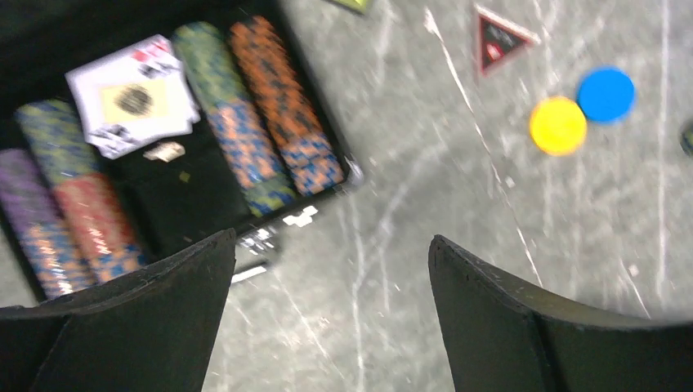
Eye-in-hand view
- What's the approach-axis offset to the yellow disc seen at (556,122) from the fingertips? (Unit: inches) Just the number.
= 6.9
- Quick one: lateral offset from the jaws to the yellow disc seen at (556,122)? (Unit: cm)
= 19.6 to the right
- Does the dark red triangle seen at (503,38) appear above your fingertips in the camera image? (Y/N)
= Y
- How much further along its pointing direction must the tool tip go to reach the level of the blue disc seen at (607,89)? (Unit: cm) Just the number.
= 19.7
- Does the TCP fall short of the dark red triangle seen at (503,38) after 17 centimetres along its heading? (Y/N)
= Y
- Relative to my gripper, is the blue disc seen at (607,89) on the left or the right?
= right
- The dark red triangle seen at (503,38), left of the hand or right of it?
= right
